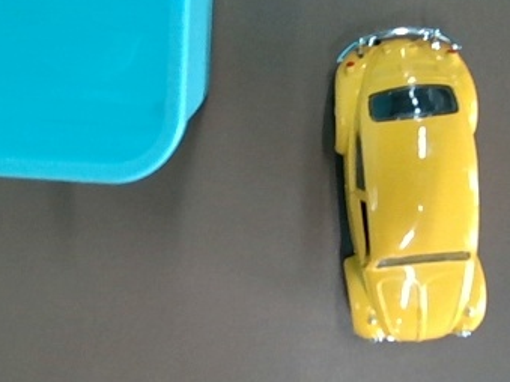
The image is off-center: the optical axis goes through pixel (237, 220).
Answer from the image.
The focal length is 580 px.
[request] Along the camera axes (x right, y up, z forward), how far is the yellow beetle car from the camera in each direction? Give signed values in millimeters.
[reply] 55, 40, 190
